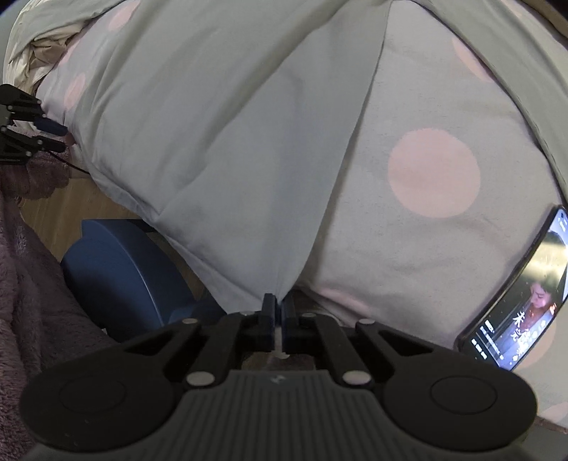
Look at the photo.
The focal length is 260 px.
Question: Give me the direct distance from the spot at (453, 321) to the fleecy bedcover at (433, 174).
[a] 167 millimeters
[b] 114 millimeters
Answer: b

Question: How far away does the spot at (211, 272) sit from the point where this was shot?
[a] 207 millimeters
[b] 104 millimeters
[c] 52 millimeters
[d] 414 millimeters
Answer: a

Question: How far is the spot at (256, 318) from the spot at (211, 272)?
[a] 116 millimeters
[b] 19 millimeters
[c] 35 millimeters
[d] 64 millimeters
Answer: a

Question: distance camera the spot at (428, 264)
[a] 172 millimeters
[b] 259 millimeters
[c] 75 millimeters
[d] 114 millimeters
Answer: a

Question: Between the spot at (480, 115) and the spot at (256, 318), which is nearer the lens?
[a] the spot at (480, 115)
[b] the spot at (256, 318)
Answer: b

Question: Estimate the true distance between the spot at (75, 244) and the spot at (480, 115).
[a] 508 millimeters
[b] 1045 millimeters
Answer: a

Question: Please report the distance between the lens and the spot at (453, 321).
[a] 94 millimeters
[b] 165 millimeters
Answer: b

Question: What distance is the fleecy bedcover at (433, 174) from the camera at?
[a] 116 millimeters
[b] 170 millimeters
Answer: b

